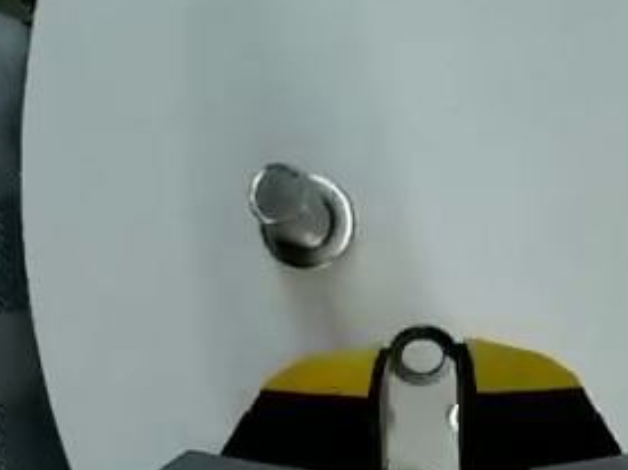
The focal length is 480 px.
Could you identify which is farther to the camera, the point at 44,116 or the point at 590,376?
the point at 44,116

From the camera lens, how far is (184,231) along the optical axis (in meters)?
0.21

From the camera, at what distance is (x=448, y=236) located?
193 mm

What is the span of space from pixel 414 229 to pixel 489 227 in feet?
0.10

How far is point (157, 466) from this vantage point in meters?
0.20

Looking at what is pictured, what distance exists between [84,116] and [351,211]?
148mm

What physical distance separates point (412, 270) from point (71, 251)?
160 mm

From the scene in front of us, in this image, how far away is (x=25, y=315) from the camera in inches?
8.81

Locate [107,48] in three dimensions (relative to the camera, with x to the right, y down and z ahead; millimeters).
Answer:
(-116, -92, 228)

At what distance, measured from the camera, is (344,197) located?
18.4 centimetres

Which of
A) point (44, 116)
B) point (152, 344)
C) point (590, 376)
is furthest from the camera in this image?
point (44, 116)

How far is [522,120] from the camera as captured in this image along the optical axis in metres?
0.19

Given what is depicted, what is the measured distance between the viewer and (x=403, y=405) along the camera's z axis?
0.612 feet

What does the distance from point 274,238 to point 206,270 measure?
0.133 ft

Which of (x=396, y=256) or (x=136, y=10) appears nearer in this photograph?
(x=396, y=256)

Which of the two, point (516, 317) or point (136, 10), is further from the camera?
point (136, 10)

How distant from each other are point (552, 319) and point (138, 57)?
0.760 ft

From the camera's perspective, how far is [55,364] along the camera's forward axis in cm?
20.9

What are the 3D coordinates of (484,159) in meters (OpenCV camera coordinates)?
(0.073, -0.032, 0.195)

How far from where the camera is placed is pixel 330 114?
0.21 metres

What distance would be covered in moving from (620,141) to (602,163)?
0.02 metres

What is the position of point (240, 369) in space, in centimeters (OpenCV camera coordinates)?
(-3.2, 5.8, 19.7)

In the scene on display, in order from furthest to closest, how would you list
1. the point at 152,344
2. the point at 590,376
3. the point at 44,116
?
1. the point at 44,116
2. the point at 152,344
3. the point at 590,376
